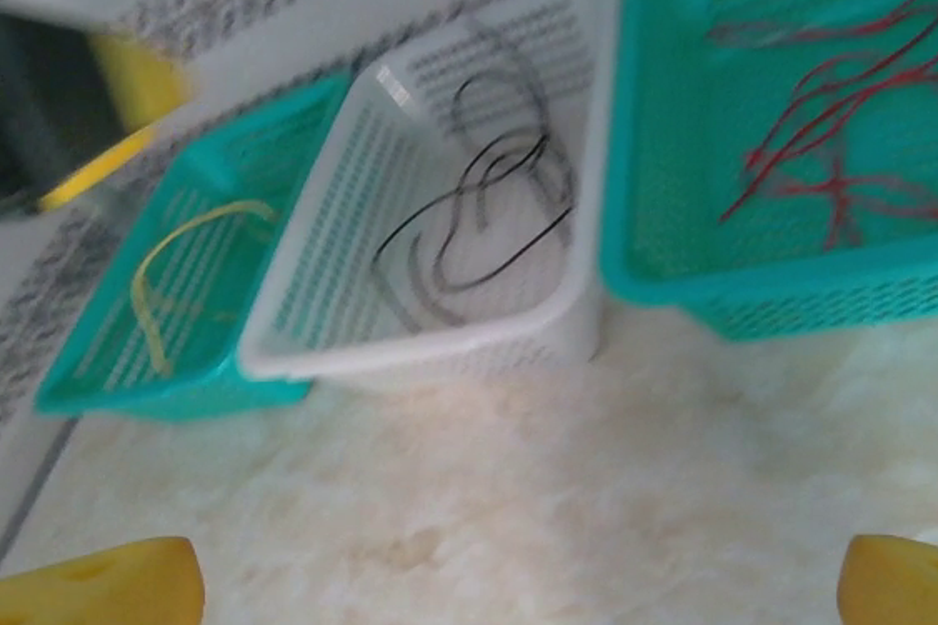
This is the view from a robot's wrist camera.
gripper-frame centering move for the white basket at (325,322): 15 cm left and 15 cm down
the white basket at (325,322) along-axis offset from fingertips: 39 cm
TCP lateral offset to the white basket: 15 cm left
